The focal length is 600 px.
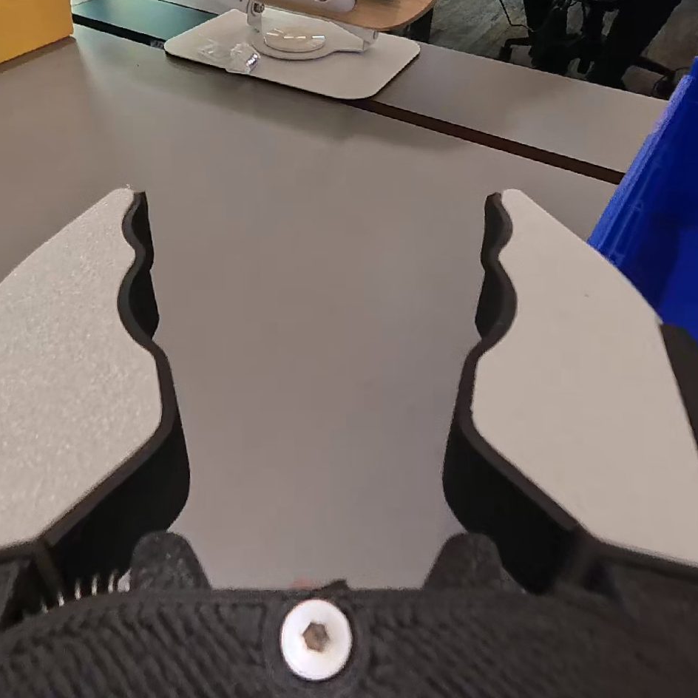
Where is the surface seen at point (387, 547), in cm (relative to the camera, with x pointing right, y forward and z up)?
(1.3, 24.4, -7.0)

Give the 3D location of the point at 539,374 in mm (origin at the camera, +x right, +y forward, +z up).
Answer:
(25, 84, -2)

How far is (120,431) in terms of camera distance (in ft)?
0.243

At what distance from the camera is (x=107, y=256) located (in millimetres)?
99

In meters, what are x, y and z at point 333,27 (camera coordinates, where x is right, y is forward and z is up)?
(-0.018, 0.573, 0.340)

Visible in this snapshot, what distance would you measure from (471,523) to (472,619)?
0.026 metres

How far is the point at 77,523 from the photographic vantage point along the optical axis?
67 mm

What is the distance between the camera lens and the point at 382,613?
2.27 inches

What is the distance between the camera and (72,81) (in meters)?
0.474

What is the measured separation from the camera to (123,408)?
77mm

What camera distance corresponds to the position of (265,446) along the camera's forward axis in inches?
10.47

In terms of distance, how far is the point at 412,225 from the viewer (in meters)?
0.375

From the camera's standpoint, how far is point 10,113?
0.429m
